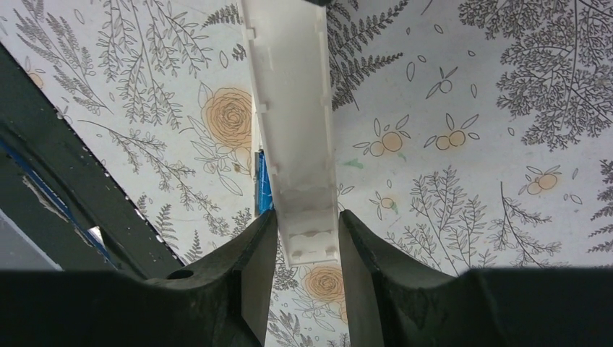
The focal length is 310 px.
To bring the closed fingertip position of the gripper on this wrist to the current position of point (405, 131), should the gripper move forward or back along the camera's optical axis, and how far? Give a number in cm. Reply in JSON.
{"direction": "forward", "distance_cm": 3.4}

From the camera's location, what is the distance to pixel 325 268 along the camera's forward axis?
243mm

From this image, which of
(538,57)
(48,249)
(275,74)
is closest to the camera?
(275,74)

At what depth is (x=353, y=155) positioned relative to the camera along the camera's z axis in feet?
0.64

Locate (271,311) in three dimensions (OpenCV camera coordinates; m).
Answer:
(-0.034, 0.119, 0.275)

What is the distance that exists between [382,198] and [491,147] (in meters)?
0.07

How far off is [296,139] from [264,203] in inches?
3.09

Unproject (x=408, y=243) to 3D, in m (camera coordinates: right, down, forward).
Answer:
(0.070, 0.047, 0.220)

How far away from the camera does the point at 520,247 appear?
20.7 cm

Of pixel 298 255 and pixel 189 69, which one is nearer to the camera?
pixel 298 255

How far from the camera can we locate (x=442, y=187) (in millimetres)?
196

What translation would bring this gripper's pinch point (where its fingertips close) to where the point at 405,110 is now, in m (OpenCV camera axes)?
(0.056, -0.056, 0.029)

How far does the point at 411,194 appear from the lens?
0.662ft

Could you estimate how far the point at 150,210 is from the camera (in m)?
0.24

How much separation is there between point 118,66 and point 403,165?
188 mm

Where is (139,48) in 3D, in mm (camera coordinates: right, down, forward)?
(-102, -77, 186)

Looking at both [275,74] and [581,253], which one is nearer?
[275,74]

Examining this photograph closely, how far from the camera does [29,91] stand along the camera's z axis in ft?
0.69

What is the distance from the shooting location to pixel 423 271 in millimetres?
73

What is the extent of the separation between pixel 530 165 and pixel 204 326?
7.78 inches

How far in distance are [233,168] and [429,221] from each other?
0.451 ft

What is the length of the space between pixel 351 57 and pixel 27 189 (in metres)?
0.27

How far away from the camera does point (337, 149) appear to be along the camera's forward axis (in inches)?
7.71

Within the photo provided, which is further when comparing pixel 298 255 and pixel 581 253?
pixel 581 253

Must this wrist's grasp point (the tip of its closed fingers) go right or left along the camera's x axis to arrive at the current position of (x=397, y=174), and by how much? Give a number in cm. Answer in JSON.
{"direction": "right", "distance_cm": 5.7}

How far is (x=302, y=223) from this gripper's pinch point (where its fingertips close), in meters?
0.004

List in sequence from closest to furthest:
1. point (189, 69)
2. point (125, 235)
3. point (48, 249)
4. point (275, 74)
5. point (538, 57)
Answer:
point (275, 74)
point (538, 57)
point (189, 69)
point (125, 235)
point (48, 249)
